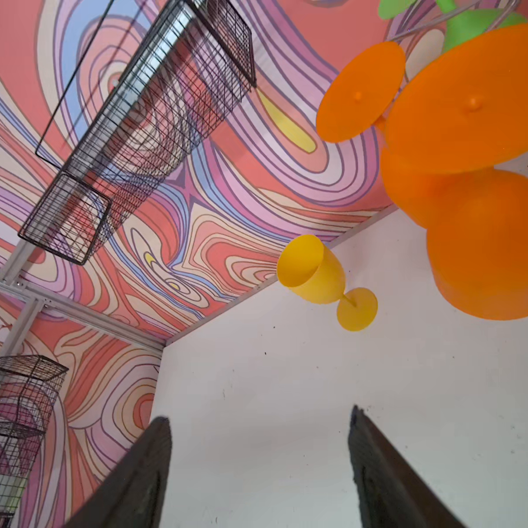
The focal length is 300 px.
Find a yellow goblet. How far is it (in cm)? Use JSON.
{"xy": [311, 281], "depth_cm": 39.3}
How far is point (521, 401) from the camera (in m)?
0.319
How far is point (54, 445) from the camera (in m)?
0.695
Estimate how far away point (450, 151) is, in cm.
13.2
